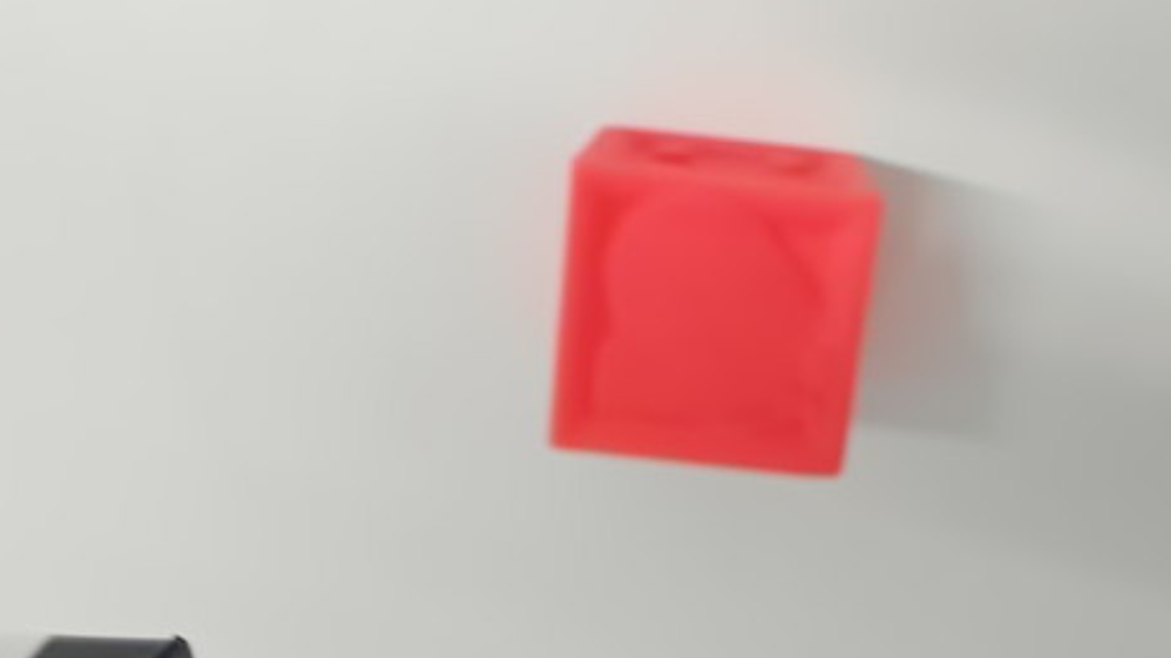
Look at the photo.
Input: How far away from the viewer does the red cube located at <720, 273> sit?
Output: 225mm
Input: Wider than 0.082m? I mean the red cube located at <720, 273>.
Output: No
